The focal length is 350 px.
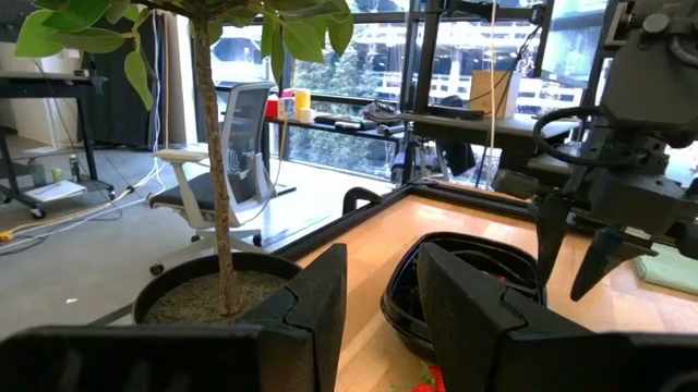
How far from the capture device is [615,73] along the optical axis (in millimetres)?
239

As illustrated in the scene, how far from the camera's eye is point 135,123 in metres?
4.059

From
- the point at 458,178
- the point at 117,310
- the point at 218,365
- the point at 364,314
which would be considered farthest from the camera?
the point at 458,178

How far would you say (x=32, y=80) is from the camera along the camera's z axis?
2.649 metres

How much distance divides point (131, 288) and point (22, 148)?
109.64 inches

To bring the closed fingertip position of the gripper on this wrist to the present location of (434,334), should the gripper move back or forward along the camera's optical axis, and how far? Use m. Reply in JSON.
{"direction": "back", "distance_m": 0.021}

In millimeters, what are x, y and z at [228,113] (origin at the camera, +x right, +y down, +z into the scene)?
(-527, -365, 1499)

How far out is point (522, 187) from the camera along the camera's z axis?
31.9 centimetres

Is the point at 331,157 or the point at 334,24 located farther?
the point at 331,157

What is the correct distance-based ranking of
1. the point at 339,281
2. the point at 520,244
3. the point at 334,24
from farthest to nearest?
the point at 520,244 → the point at 334,24 → the point at 339,281

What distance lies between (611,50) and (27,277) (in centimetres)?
256.1

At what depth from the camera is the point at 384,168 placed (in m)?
3.526

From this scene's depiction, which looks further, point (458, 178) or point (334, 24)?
point (458, 178)

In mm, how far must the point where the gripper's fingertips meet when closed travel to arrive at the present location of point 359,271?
372

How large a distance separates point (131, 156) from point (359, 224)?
176.14 inches

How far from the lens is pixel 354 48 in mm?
3516

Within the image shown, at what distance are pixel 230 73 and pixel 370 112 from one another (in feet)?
7.041

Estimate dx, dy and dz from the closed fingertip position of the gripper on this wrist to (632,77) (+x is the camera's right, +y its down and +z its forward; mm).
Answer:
(179, -101, 126)

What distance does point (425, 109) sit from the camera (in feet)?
4.053

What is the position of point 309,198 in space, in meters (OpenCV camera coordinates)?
(-0.389, -0.006, 3.206)

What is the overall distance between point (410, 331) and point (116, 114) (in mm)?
4811

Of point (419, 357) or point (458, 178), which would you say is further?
point (458, 178)

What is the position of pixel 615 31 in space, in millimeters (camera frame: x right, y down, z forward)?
(219, -140, 290)

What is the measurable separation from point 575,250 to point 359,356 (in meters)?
0.450

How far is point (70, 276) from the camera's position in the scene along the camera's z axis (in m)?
1.904

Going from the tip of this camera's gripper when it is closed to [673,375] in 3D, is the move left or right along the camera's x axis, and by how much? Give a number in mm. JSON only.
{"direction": "right", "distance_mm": 22}

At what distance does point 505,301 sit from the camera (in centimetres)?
6.8
